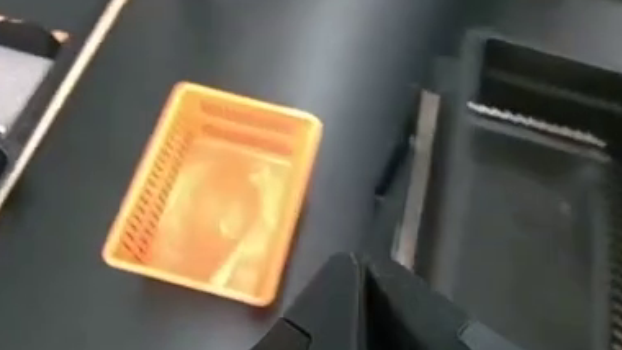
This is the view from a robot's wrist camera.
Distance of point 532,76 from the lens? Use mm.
approximately 276 millimeters
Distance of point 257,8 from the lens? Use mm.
approximately 537 millimeters
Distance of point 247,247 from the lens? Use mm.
approximately 413 millimeters
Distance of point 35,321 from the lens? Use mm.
approximately 375 millimeters
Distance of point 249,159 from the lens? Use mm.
approximately 450 millimeters
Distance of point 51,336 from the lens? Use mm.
approximately 371 millimeters
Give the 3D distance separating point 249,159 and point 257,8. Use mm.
approximately 174 millimeters
